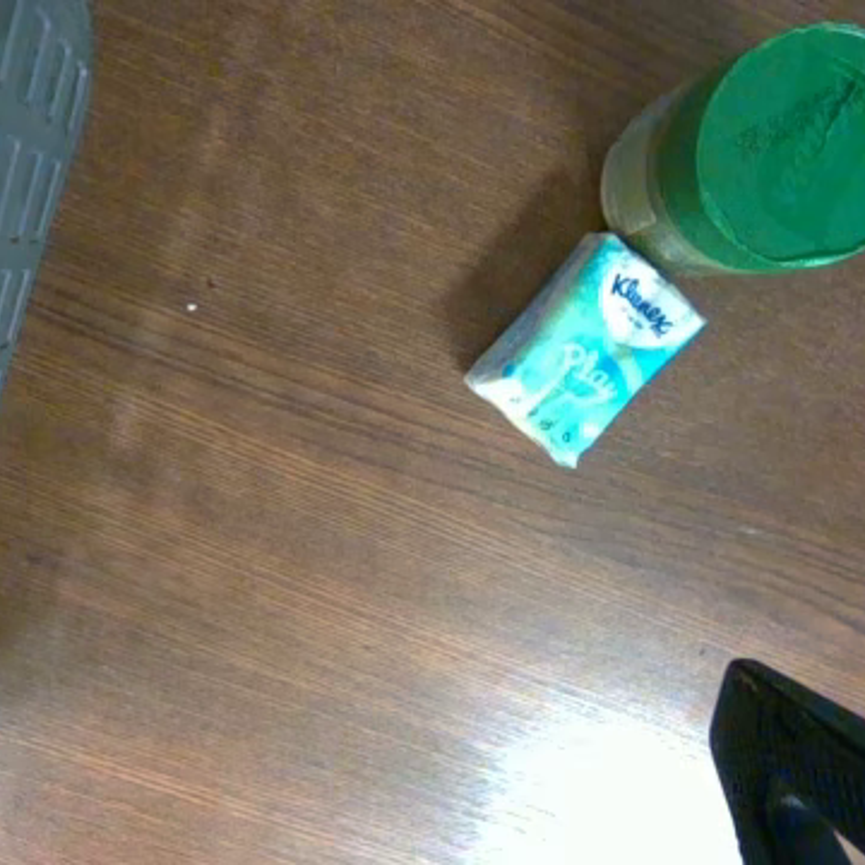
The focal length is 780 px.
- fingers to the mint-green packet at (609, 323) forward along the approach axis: 7.7 in
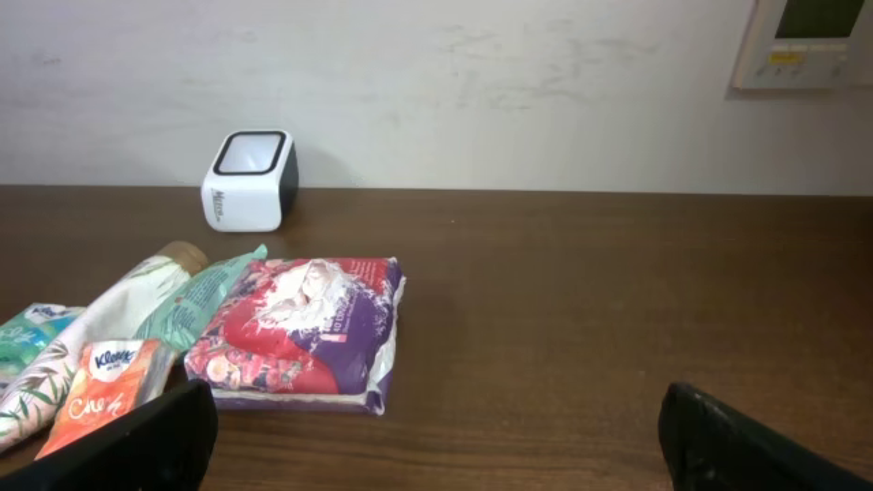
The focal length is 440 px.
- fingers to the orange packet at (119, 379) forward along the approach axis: 5.3 in
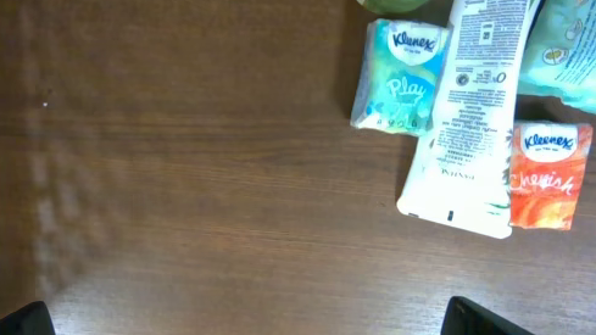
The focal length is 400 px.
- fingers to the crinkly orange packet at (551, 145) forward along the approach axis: 6.6 in
